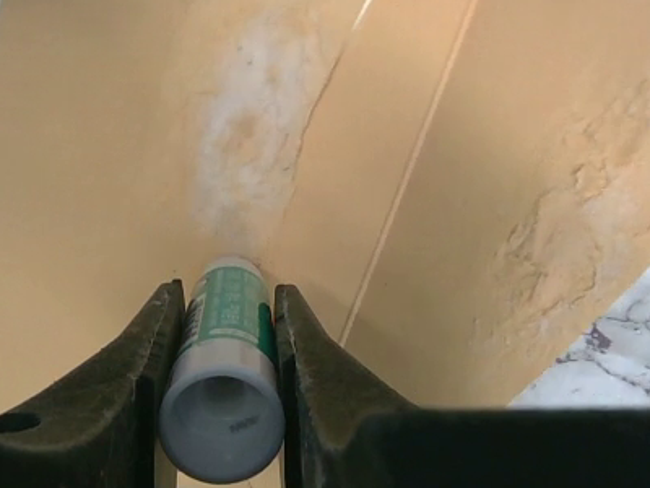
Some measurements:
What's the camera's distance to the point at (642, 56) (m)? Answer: 0.16 m.
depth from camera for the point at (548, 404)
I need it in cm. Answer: The point at (548, 404) sits about 18 cm away.
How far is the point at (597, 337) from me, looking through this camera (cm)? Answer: Around 18 cm.
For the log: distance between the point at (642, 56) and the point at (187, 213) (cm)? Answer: Around 12 cm, point to point.
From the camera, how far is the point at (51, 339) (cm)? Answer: About 17 cm.
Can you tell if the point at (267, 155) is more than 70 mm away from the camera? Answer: Yes.
